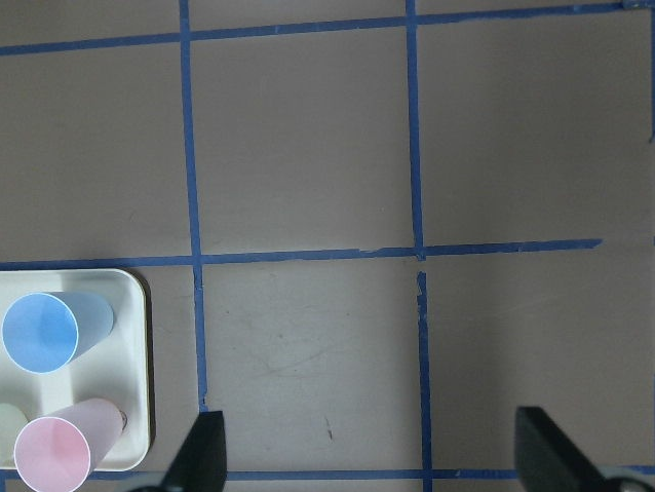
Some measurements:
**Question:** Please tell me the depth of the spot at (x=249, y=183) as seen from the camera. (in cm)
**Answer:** 50.7 centimeters.

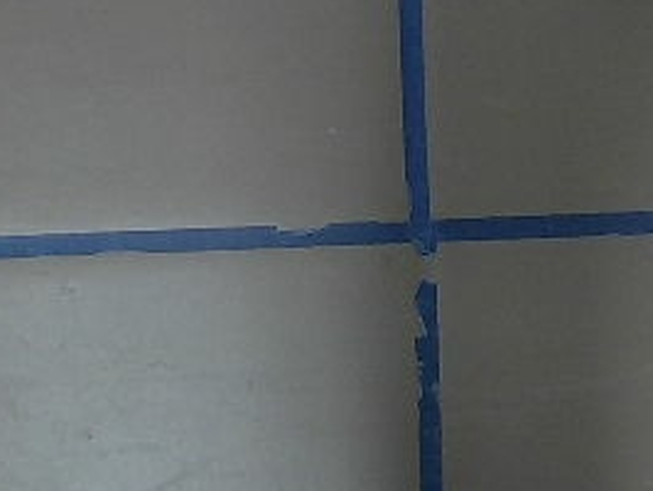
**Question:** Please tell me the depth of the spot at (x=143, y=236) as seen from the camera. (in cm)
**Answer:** 49.6 centimeters.

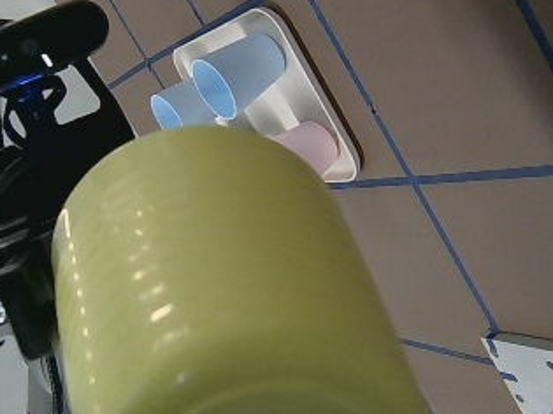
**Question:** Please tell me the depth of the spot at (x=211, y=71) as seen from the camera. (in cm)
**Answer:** 89.6 centimeters.

